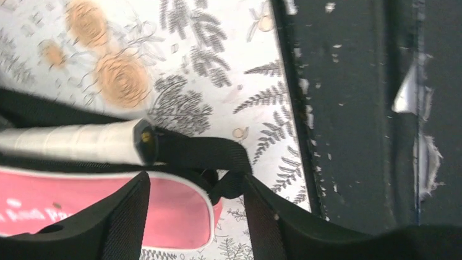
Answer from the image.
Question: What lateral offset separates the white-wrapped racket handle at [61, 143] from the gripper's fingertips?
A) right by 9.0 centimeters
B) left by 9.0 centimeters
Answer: B

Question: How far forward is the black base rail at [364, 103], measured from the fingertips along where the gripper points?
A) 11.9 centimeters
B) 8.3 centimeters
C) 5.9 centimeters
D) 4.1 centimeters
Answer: D

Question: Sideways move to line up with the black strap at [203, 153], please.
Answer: right by 0.4 centimeters

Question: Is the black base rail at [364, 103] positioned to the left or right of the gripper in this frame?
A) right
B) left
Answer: A

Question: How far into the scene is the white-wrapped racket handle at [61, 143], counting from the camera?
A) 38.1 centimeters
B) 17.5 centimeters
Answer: B

